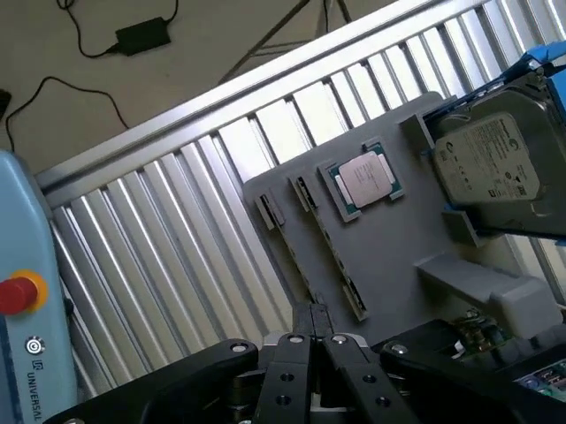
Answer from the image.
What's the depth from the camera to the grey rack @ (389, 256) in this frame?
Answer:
About 0.332 m.
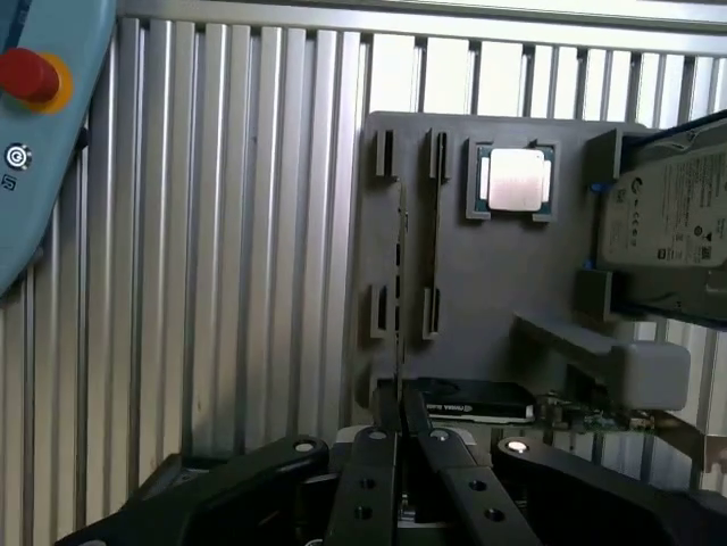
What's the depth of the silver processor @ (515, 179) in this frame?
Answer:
About 0.310 m.
